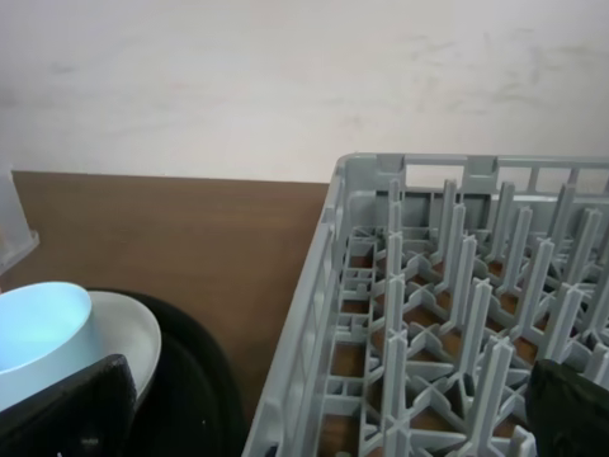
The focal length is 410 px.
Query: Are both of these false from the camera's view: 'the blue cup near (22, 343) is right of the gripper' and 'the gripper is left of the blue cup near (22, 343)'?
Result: Yes.
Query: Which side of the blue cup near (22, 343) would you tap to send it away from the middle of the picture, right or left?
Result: Right.
